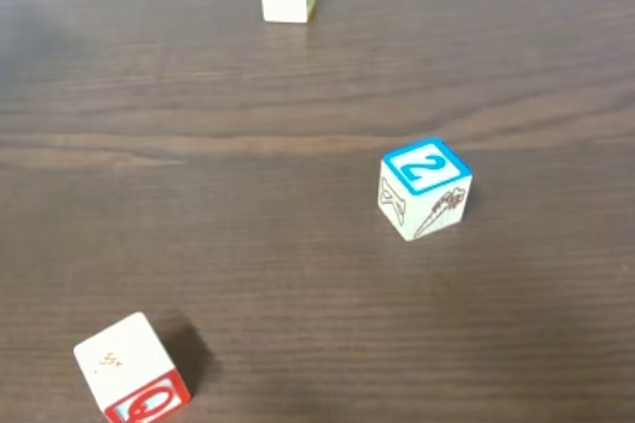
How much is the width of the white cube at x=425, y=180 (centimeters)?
4.2 centimeters
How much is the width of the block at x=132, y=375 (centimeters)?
3.0 centimeters
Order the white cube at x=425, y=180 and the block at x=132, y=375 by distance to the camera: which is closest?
the block
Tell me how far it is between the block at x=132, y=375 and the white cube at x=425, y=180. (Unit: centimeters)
14.5 centimeters
